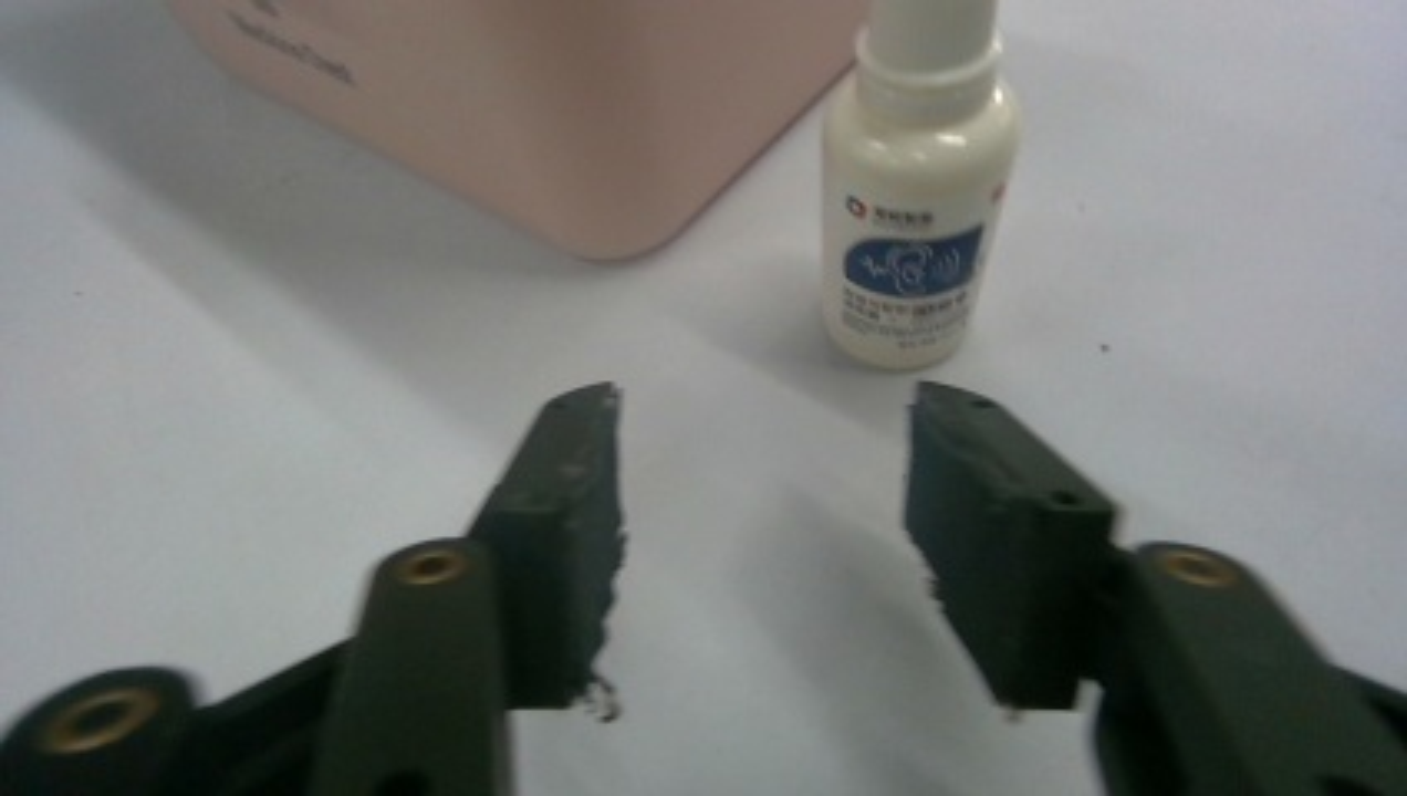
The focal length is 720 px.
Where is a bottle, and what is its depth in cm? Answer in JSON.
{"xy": [917, 213], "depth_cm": 11.1}
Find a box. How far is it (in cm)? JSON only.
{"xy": [549, 114], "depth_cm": 13.6}
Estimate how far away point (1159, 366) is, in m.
0.141
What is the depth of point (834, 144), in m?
0.113
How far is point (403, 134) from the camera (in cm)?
18.0
